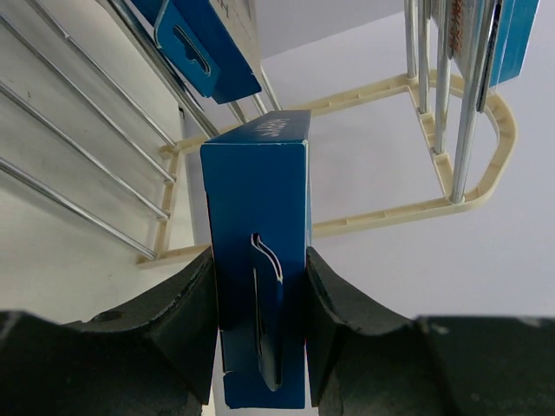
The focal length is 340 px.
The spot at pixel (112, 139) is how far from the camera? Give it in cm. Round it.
40 cm or so.
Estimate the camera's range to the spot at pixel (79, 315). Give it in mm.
The spot at pixel (79, 315) sits about 316 mm away.
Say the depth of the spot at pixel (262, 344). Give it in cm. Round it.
12 cm, roughly.
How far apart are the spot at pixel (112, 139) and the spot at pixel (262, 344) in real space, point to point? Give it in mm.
They're about 364 mm apart.
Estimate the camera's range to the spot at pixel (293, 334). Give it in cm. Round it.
12 cm or so.
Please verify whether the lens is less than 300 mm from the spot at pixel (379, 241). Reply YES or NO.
NO.
